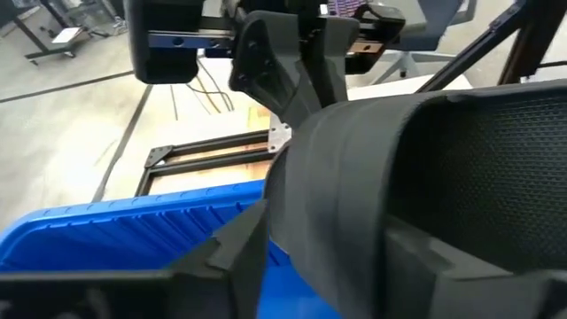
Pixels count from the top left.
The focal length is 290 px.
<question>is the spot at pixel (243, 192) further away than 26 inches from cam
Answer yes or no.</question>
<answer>no</answer>
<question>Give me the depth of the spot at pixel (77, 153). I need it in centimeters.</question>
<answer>approximately 228.7 centimeters</answer>
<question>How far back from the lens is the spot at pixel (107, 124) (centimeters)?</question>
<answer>approximately 243.5 centimeters</answer>
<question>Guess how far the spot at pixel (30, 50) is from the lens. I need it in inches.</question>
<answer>approximately 152.0 inches</answer>
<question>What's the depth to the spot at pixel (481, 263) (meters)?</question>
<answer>approximately 0.061 meters</answer>
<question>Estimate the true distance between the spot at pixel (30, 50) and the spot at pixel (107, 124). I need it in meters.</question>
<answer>approximately 2.694 meters</answer>
